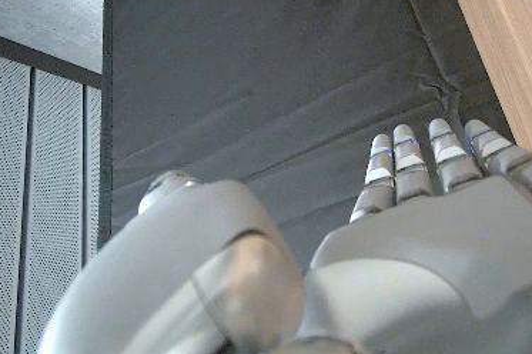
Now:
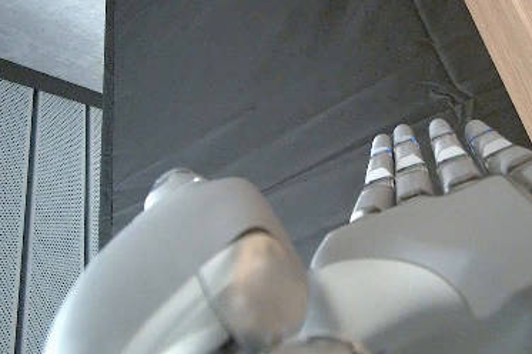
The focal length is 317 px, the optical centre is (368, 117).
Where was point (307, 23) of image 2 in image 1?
[303, 12]
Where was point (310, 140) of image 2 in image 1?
[304, 126]
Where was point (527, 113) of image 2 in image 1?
[508, 106]
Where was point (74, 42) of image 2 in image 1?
[71, 21]
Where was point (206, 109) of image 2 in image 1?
[203, 92]
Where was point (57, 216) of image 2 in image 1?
[56, 193]
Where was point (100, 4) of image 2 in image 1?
out of view
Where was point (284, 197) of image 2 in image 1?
[277, 180]
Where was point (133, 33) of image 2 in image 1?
[131, 15]
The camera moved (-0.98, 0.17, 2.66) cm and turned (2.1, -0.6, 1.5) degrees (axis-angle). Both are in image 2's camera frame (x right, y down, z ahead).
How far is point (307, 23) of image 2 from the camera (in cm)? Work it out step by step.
Match in image 1: (303, 12)
Lens distortion: small, but non-square pixels can throw off triangulation
Depth ≈ 68.7 cm
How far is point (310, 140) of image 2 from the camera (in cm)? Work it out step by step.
Match in image 1: (304, 126)
Lens distortion: small
With the camera's turn undone = (304, 126) rotated by (-2.1, 0.6, -1.5) degrees = (308, 139)
Disparity in x = 308 - 310 = -2 px, too small to triangulate
Depth ≈ 59.9 cm
